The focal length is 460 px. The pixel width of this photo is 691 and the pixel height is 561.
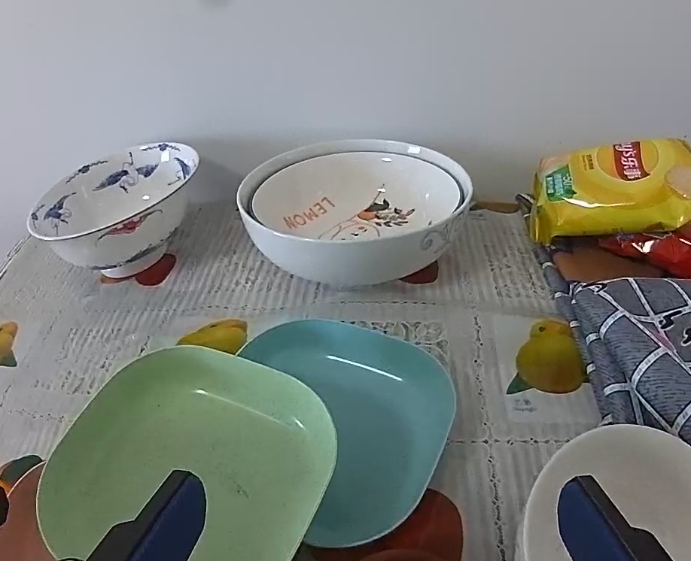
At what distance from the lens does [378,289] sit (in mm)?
375

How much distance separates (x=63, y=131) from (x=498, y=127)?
1.653 ft

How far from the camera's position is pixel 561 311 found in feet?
1.140

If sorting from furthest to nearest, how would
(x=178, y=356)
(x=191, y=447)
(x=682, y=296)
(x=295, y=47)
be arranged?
(x=295, y=47) → (x=682, y=296) → (x=178, y=356) → (x=191, y=447)

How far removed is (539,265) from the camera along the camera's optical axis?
0.398 meters

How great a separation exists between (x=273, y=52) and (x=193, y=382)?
0.342 metres

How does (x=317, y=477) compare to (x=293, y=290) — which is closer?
(x=317, y=477)

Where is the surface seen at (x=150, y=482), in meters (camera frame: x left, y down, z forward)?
(0.106, 0.103, 0.215)

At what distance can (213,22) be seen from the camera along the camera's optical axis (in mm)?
410

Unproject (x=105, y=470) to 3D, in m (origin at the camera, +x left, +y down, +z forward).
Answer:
(0.133, 0.097, 0.213)

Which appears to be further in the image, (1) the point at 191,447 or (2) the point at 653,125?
(2) the point at 653,125

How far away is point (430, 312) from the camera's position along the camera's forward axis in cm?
34.5

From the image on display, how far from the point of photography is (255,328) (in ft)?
1.110

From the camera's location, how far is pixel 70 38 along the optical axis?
1.334ft

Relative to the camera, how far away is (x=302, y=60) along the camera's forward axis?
1.424 ft

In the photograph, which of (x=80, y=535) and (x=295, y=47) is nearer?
(x=80, y=535)

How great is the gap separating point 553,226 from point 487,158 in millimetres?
136

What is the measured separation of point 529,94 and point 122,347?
1.497 ft

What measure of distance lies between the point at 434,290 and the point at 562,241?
0.145 metres

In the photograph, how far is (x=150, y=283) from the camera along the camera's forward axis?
1.344 ft

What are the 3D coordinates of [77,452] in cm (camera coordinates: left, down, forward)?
(14.7, 8.5, 20.7)

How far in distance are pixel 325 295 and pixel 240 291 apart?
2.90 inches

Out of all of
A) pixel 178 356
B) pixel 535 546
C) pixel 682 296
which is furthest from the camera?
pixel 682 296
